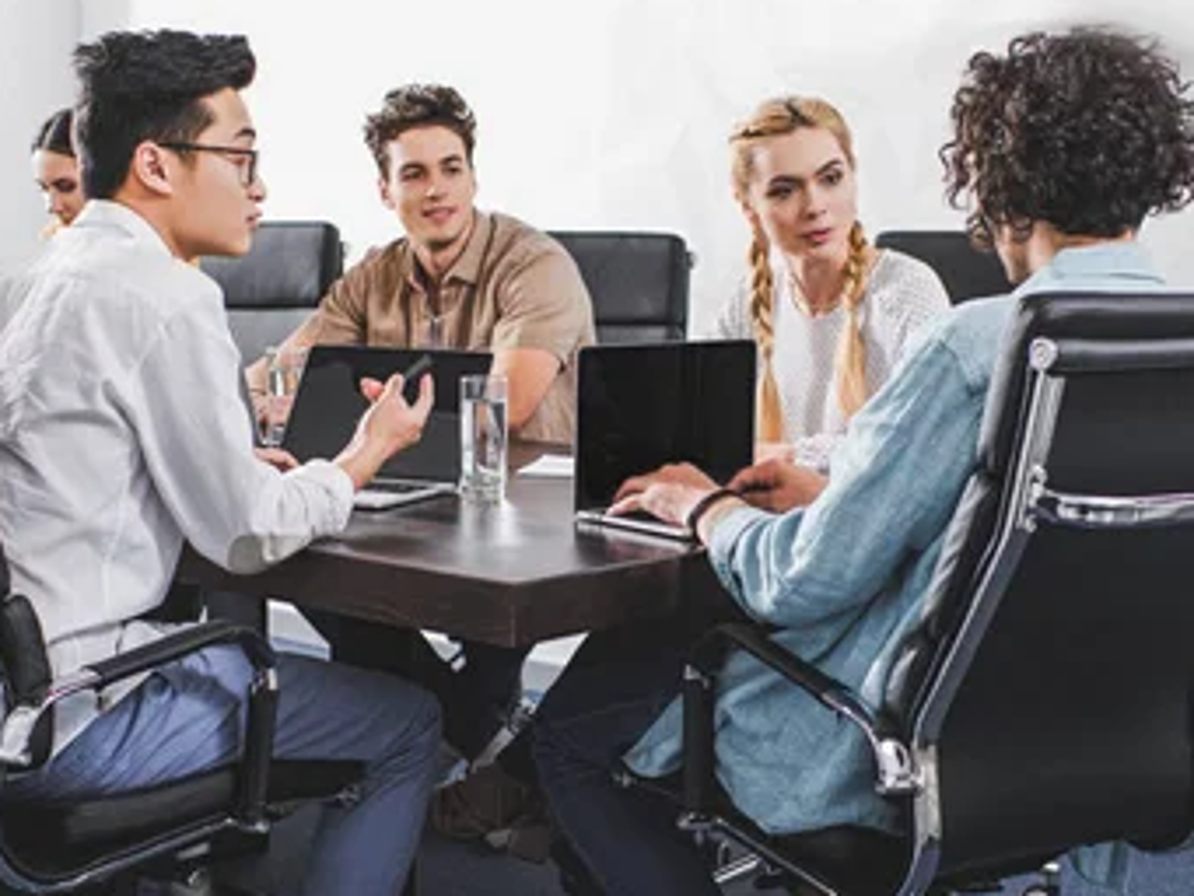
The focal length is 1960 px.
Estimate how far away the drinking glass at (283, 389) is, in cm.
371.1
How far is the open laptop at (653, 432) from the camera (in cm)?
267.2
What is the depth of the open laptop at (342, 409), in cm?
299.8
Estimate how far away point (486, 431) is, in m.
2.91
